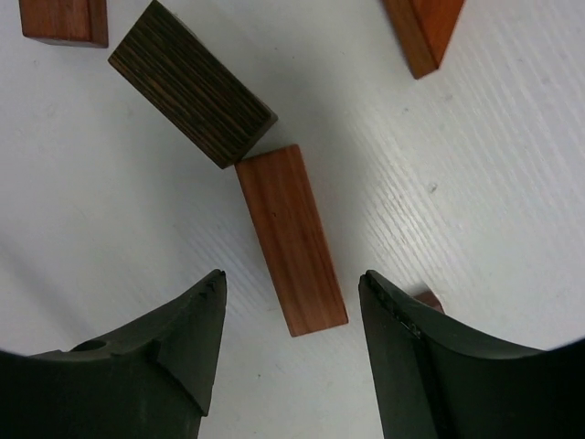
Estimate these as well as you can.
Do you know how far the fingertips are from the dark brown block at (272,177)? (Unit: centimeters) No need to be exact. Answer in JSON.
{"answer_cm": 4}
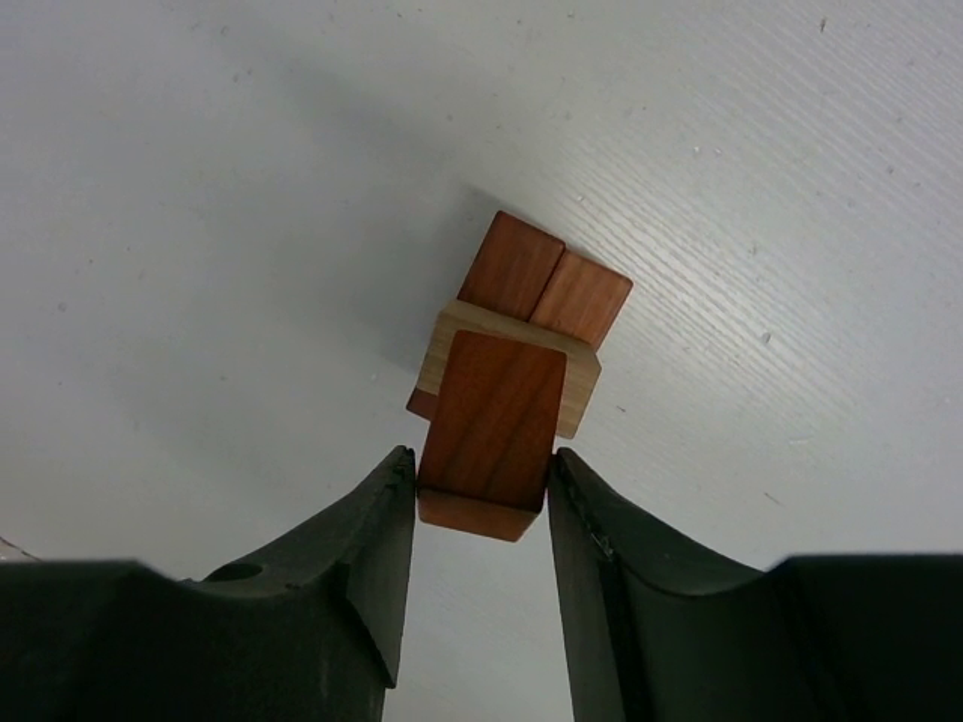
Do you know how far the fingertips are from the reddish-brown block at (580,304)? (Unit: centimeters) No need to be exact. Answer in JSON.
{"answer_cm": 10}
